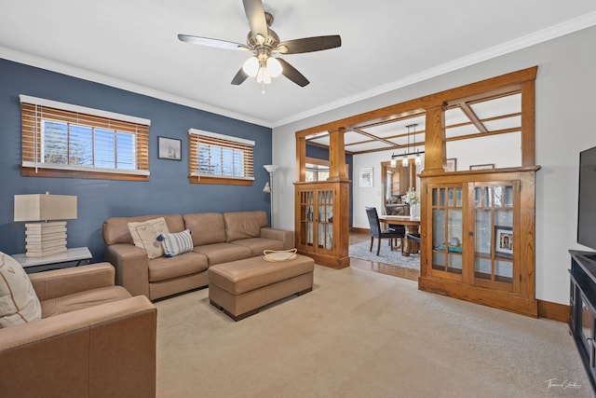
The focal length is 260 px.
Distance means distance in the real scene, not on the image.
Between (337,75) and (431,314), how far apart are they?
2.96m

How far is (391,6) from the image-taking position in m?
2.10

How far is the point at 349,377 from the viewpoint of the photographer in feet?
5.47

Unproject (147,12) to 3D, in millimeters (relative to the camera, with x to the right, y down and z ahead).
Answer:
(-1276, -1580, 2168)

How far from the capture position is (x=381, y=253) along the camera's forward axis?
5250mm

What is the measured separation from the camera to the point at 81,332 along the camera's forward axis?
1.10 metres

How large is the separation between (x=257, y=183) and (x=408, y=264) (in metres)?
3.15

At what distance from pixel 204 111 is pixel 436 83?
351 cm

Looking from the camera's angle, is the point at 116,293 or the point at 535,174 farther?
the point at 535,174

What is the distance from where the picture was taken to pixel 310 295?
2.99 m

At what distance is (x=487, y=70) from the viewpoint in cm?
279

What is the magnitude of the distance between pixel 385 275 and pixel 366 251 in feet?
5.53

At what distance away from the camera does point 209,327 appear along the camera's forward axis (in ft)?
7.54

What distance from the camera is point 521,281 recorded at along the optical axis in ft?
8.32

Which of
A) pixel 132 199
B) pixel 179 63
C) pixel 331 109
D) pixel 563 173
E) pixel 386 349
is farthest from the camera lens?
pixel 331 109

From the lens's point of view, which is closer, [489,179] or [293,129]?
[489,179]

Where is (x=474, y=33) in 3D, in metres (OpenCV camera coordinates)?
(1.70, -1.60, 2.46)

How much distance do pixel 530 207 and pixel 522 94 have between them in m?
1.15

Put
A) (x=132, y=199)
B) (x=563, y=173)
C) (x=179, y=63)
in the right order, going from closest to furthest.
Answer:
(x=563, y=173)
(x=179, y=63)
(x=132, y=199)

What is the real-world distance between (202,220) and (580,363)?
4155mm

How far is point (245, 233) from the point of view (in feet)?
14.5

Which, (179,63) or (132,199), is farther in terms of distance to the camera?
(132,199)

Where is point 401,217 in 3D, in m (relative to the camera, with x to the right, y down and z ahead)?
(2.05, 0.37, 5.05)
